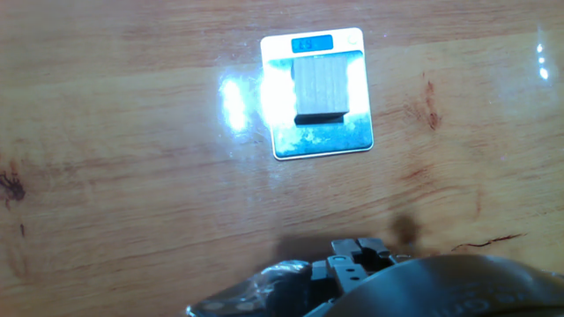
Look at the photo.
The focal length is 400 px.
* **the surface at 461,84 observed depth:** 429 mm.
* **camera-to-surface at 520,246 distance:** 433 mm.
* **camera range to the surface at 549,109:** 433 mm.
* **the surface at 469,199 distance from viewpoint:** 430 mm.
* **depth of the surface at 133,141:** 416 mm.
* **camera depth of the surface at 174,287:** 417 mm.
